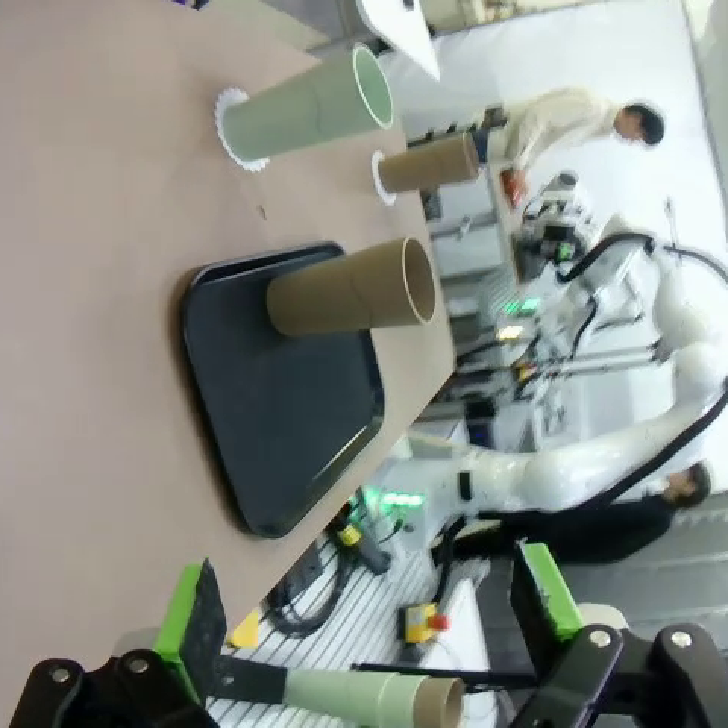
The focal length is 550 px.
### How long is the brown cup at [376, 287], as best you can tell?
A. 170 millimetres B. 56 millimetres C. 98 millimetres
A

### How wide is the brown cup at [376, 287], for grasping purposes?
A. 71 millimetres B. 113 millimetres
A

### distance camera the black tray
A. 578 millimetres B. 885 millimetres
A

